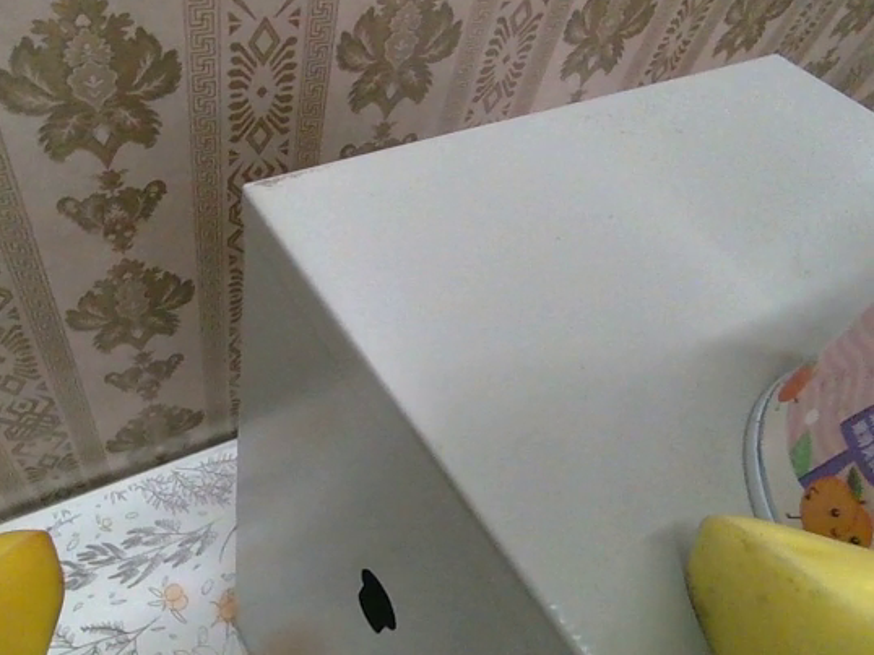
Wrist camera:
distance from fingertips to the pink-labelled can at (809, 452) = 0.072 m
